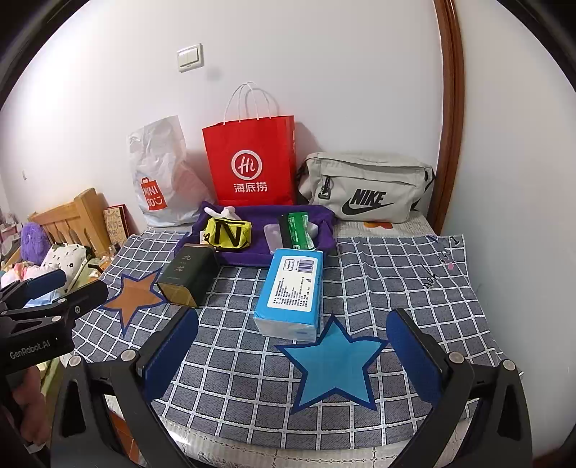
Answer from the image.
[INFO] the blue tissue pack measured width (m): 0.09
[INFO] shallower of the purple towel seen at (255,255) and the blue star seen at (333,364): blue star
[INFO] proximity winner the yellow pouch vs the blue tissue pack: blue tissue pack
